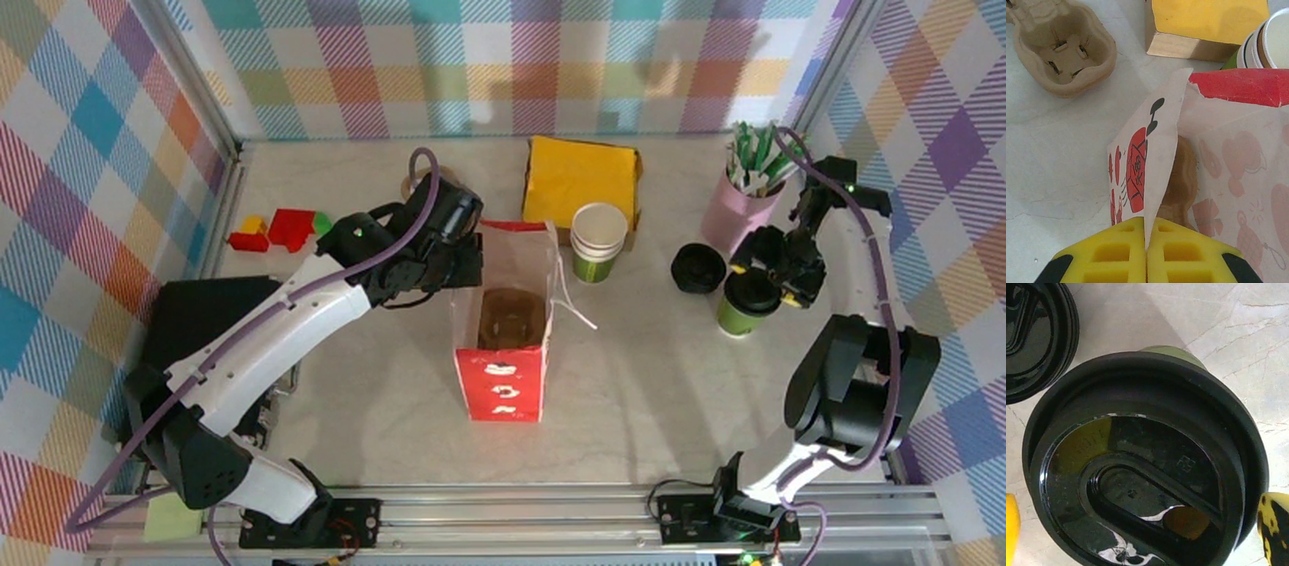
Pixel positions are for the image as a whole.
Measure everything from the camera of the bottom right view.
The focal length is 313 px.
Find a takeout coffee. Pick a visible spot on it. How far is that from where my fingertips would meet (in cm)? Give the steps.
Where the fingertips would meet: pixel (1137, 509), depth ≈ 9.3 cm
Takeout coffee: pixel (1144, 463), depth ≈ 9.2 cm
Ahead = object depth - fingertip depth = 9.2 - 9.3 = -0.1 cm
Right of the fingertips ≈ 0.2 cm
Down from the fingertips ≈ -1.4 cm
Distance = √(ahead² + right² + down²) = √((-0.1)² + 0.2² + (-1.4)²) = 1.4 cm
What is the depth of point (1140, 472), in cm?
9.6
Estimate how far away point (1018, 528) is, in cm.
9.2
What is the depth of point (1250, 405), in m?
0.208
